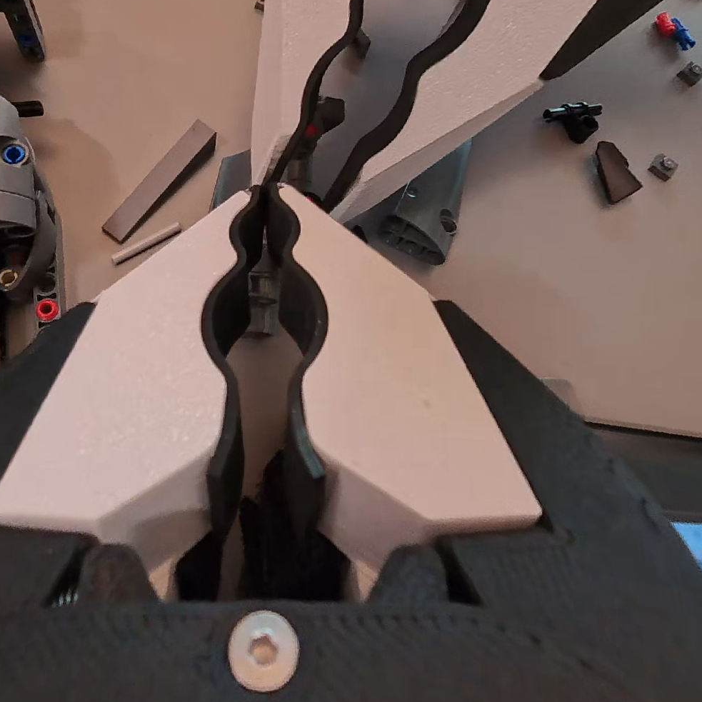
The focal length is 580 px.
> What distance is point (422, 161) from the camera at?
13.8 centimetres
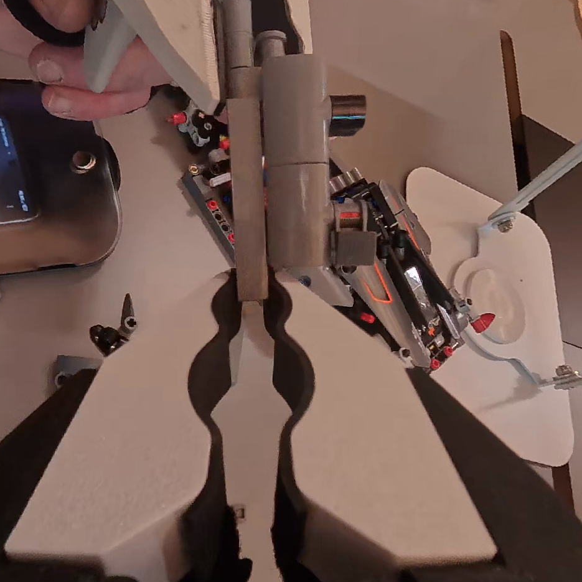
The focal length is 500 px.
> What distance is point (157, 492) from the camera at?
6.8 centimetres
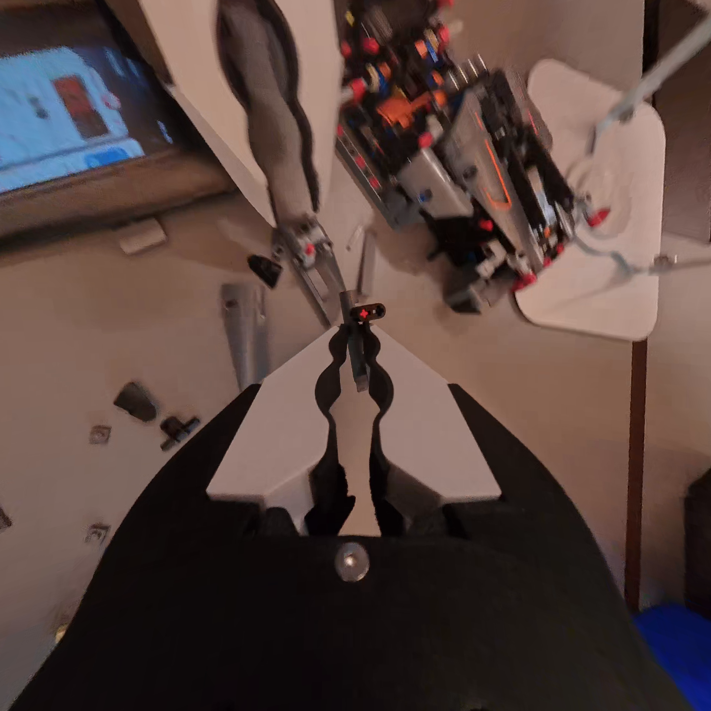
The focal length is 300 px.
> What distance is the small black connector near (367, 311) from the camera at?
14.1 centimetres
